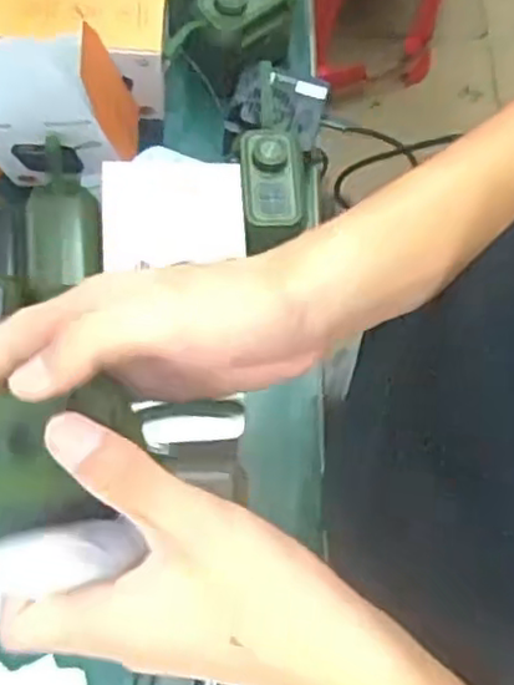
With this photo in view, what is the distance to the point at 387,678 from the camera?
0.288 m

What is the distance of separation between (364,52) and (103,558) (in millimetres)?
1497

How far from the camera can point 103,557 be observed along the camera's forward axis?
32.5cm

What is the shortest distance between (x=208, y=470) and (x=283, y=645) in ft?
0.959

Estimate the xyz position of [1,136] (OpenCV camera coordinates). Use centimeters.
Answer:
(-17.8, -14.4, 53.5)

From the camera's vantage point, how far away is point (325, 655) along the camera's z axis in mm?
289

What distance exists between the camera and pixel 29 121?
517mm

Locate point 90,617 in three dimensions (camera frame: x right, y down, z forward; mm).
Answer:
(-63, 102, 302)

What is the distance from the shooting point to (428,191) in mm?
323

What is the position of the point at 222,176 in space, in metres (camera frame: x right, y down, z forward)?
(-0.026, -0.120, 0.560)

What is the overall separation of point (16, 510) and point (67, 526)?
29 millimetres

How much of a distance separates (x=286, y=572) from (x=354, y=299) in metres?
0.107

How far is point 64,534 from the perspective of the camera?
1.072 feet

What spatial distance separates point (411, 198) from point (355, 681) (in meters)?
0.183

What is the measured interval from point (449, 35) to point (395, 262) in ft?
5.062

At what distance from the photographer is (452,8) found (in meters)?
1.681

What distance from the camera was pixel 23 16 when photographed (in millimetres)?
539

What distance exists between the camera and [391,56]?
1.632 metres
